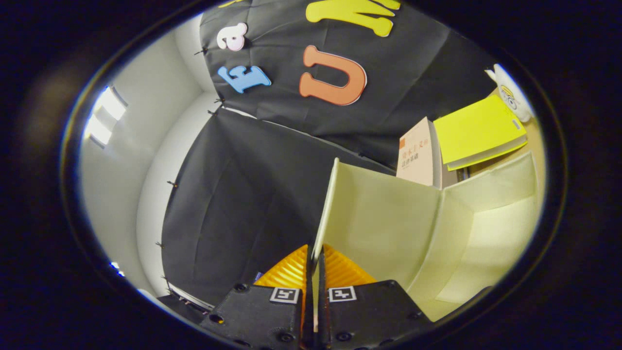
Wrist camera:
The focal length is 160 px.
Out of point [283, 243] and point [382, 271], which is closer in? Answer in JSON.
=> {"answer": "point [382, 271]"}
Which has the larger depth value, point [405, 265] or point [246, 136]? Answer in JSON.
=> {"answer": "point [246, 136]"}
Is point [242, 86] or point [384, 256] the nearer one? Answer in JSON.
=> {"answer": "point [384, 256]"}
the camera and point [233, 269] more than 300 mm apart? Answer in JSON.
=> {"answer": true}
